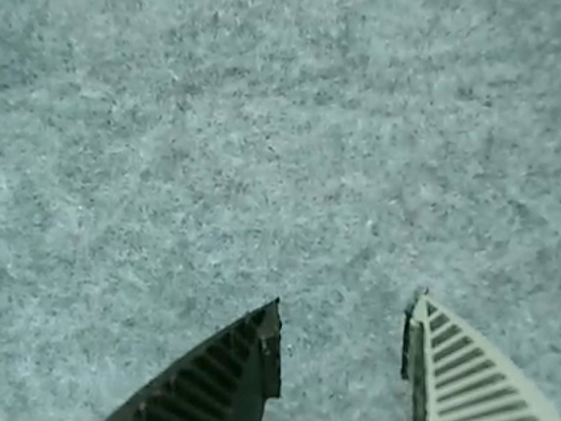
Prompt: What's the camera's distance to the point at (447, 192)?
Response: The point at (447, 192) appears at a camera distance of 5.1 inches.

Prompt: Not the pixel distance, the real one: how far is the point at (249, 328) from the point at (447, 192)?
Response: The estimated distance from the point at (447, 192) to the point at (249, 328) is 2.1 inches.

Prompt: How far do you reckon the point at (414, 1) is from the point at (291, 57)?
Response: The real-world distance between the point at (414, 1) and the point at (291, 57) is approximately 1.2 inches.

